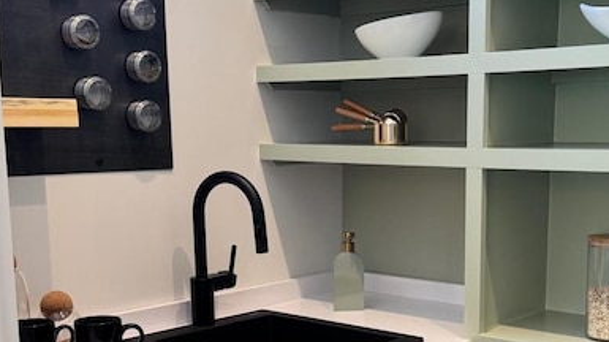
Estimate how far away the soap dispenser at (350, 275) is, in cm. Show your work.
Edges: (348, 231), (348, 310)
Physical size: about 19.6 cm
Apparent size = 310 - 231 = 79 px
Focal length: about 970 px
Distance = focal length * physical size / apparent size = 970 * 19.6 / 79 = 240.7 cm
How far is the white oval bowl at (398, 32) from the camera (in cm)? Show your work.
Edges: (354, 35), (442, 23)
Physical size: about 20.5 cm
Apparent size = sqrt((442 - 354)^2 + (35 - 23)^2) = 89 px
Distance = focal length * physical size / apparent size = 970 * 20.5 / 89 = 223.4 cm
